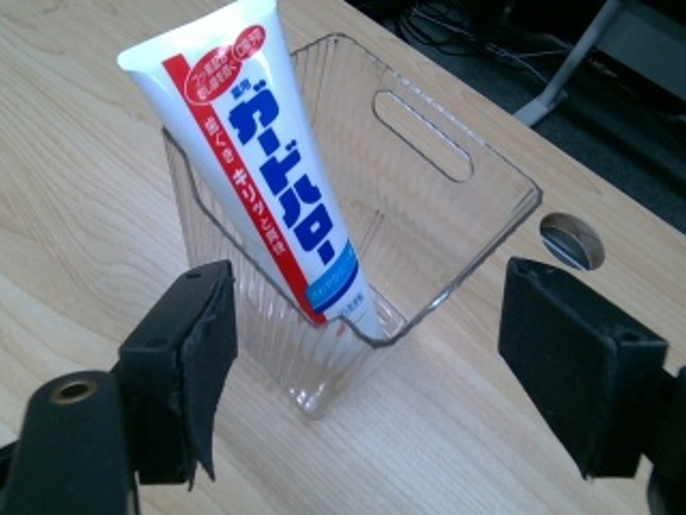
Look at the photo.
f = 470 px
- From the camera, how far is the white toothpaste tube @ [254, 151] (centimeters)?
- 15.7 cm
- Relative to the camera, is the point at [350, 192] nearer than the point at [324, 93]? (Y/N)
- N
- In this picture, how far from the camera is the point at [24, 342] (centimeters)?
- 20.9 cm
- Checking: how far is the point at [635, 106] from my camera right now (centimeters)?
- 174.8 cm
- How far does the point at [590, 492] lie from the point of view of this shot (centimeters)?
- 23.5 cm
